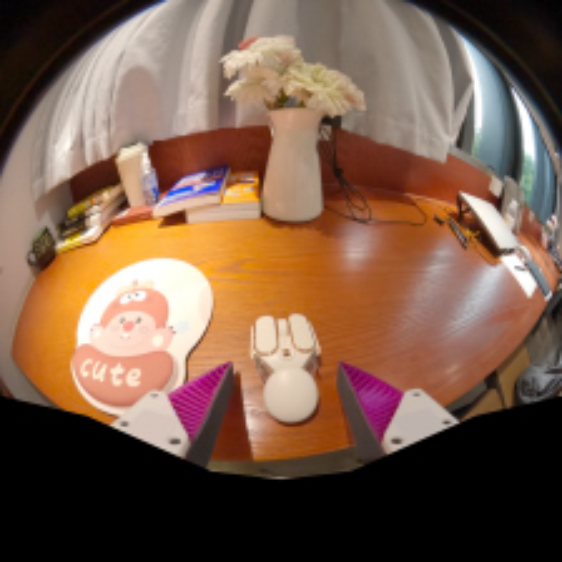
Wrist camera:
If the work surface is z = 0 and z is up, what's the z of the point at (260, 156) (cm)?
8.3

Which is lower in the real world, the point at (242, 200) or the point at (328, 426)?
point at (328, 426)

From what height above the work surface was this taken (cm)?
20.4

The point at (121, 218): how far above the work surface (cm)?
2.0

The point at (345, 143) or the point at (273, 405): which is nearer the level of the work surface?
point at (273, 405)

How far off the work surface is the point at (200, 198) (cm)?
5.4

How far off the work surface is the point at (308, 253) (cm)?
0.0

